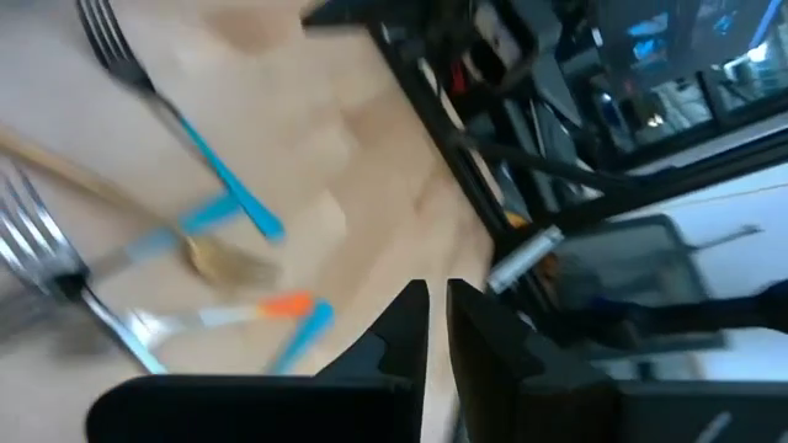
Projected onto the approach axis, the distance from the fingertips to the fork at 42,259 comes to 8.1cm.
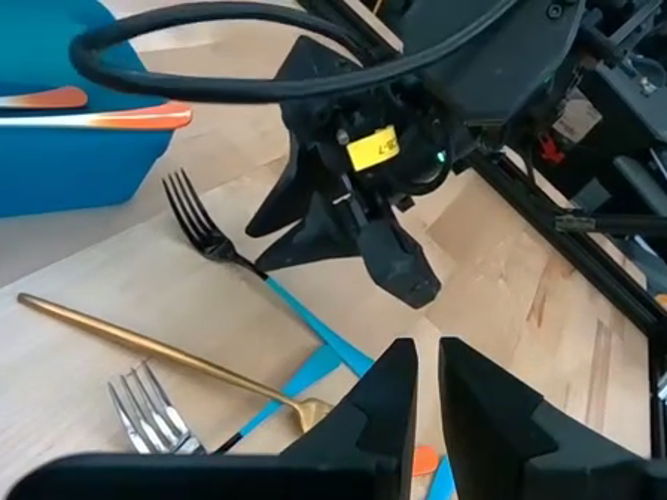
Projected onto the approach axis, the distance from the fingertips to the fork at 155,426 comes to 10.5cm.
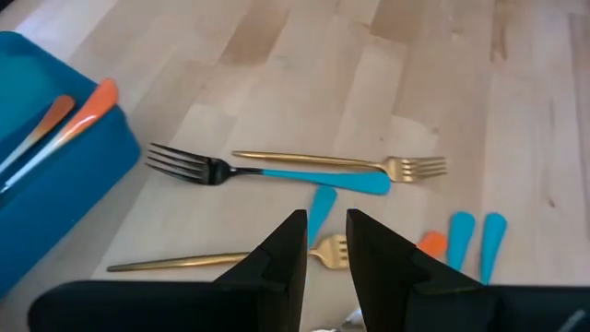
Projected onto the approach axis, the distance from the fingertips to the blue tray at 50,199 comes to 8.2cm.
